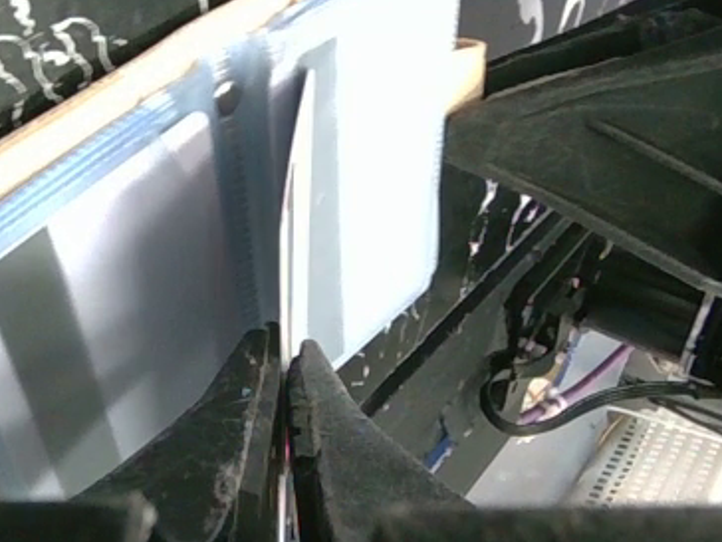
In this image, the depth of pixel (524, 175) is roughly 22.1 cm.
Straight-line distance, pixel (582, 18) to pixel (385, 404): 15.9 cm.
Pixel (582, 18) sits 32.3 cm from the camera.
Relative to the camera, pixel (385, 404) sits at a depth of 29.8 cm.
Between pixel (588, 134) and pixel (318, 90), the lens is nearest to pixel (318, 90).
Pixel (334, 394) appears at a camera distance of 11.5 cm.
